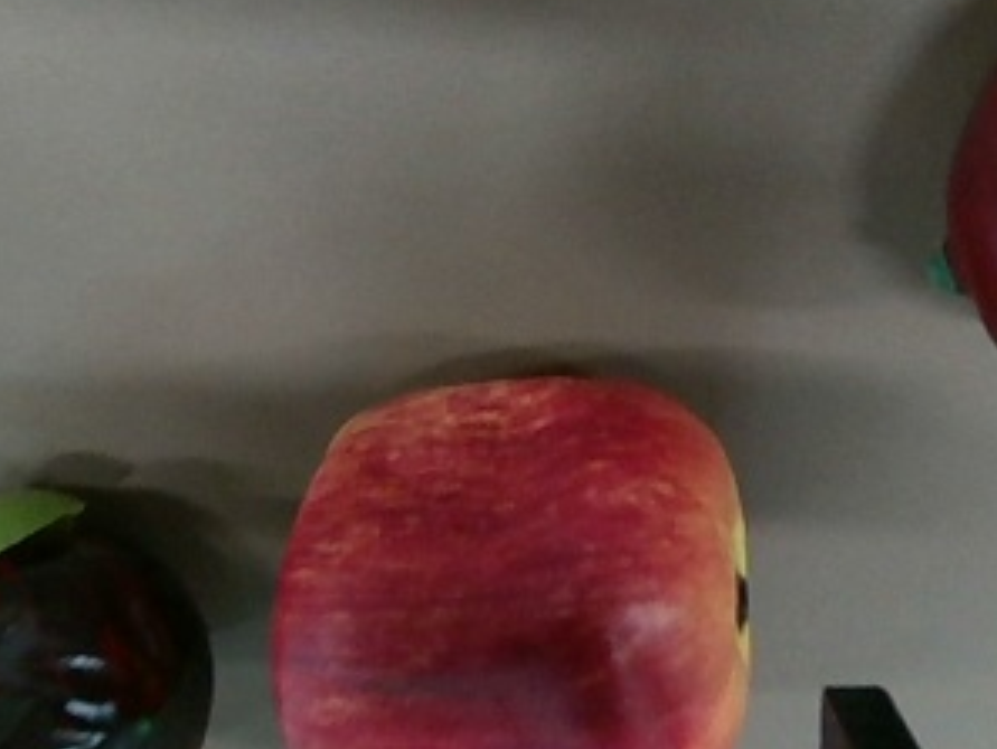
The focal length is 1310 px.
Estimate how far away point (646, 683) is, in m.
0.17
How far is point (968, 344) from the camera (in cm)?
21.4
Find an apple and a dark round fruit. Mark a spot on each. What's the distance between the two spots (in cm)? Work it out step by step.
Apple: at (511, 576), depth ≈ 17.1 cm
Dark round fruit: at (65, 619), depth ≈ 20.2 cm
Difference across the image ≈ 7.2 cm
Depth difference = 20.2 - 17.1 = 3.1 cm
Straight-line distance = sqrt(difference across the image^2 + depth difference^2) = sqrt(7.2^2 + 3.1^2) = 7.8 cm
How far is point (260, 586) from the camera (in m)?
0.24
